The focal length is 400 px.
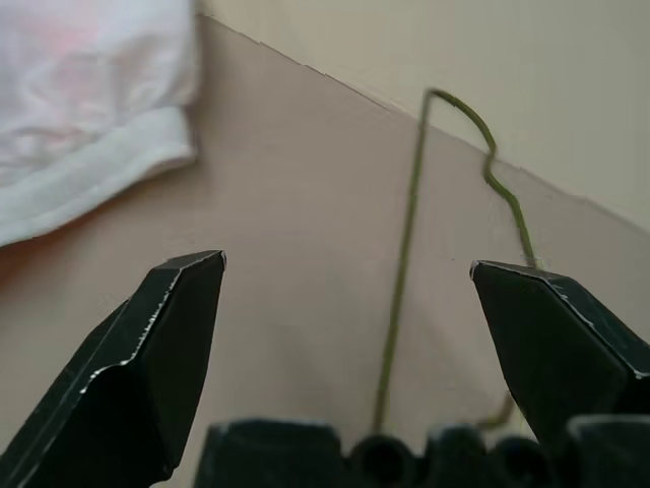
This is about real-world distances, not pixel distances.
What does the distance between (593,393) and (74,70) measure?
23.4 centimetres

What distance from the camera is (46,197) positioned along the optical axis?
0.18 meters

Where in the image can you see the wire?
(406,234)

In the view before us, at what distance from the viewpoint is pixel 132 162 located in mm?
196

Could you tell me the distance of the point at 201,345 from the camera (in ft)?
0.27

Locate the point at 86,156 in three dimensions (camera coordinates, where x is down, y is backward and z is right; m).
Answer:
(-0.040, -0.184, -0.108)

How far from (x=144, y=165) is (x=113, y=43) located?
0.06m

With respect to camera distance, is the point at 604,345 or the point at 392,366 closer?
the point at 604,345

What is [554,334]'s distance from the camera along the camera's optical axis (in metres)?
0.07

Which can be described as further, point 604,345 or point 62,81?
point 62,81

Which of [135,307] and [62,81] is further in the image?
[62,81]

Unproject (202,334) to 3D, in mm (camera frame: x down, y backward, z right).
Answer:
(19, -82, -24)

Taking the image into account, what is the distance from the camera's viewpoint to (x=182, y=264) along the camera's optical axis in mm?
79

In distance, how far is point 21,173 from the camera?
0.18 meters

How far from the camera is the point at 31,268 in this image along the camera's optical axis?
0.17 m

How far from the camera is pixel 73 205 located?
0.621 feet

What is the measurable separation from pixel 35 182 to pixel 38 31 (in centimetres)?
9.2
